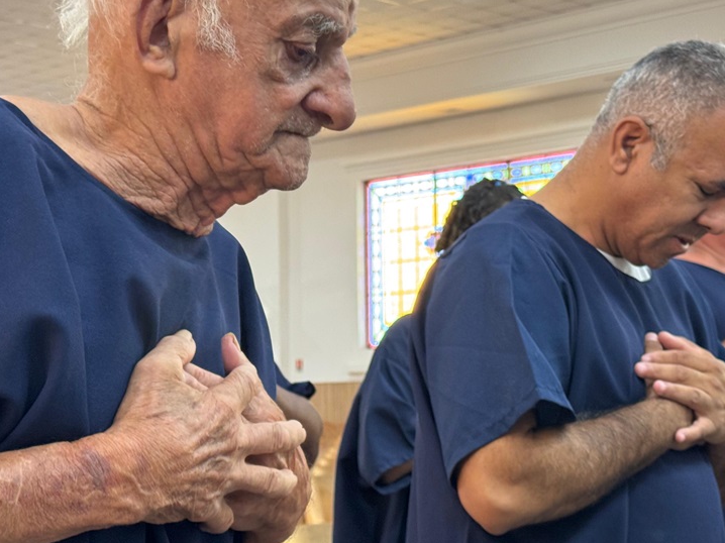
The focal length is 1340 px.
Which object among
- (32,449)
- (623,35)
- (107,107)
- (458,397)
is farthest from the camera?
(623,35)

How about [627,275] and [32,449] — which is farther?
[627,275]

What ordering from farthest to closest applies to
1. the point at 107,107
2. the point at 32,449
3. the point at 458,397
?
the point at 458,397 > the point at 107,107 > the point at 32,449

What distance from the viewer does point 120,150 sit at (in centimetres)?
139

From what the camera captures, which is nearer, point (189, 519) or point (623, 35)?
point (189, 519)

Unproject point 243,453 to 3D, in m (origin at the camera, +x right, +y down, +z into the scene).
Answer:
(-0.12, 0.18, 1.34)

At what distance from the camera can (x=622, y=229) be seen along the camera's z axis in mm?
2353

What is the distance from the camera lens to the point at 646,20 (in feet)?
31.3

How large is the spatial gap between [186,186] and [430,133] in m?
10.3

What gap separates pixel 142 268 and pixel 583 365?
1.05 meters

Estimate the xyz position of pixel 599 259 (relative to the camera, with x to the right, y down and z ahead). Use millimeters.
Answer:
(403, -20, 2324)

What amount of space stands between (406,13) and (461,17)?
0.45 metres

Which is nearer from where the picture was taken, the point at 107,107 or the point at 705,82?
the point at 107,107

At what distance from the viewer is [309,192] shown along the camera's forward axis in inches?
490

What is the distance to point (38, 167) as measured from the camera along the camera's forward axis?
129 cm

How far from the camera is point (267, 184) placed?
142 centimetres

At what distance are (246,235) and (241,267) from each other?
36.3 feet

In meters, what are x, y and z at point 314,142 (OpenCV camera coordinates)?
(-0.44, -1.18, 12.31)

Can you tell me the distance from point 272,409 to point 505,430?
70 cm

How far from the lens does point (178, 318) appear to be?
4.61 feet

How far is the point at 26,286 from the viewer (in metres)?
1.21

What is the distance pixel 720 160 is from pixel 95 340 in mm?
1419

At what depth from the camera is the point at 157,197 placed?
1.39 metres
